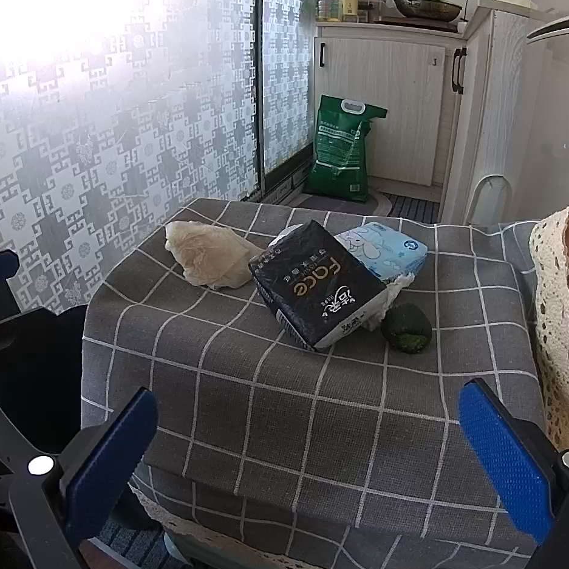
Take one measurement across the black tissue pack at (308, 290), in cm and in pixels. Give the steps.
Actual size ≈ 5.6 cm
Opposite edges: (280, 319), (348, 251)
Size in pixels = √((348 - 280)² + (319 - 251)²) = 96 px
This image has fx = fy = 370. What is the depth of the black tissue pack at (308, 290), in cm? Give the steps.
Distance = focal length · actual size / size in pixels = 370 · 5.6 / 96 = 21.6 cm
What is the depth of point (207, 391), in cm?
18.8
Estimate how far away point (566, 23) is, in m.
0.213
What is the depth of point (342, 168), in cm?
142.7
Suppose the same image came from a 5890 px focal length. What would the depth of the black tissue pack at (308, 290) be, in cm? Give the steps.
Distance = focal length · actual size / size in pixels = 5890 · 5.6 / 96 = 343.6 cm
